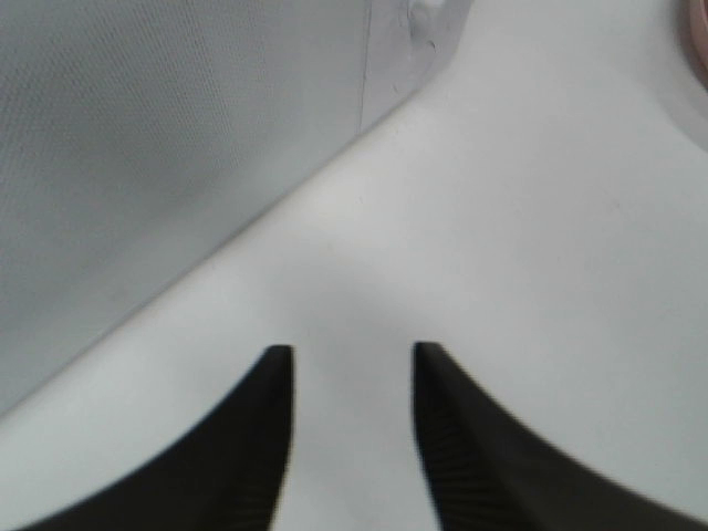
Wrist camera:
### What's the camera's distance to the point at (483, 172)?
I'd say 37.9 cm.

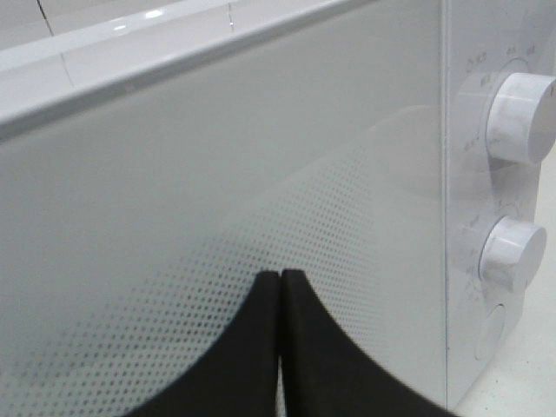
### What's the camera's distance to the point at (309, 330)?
I'd say 8.5 cm.

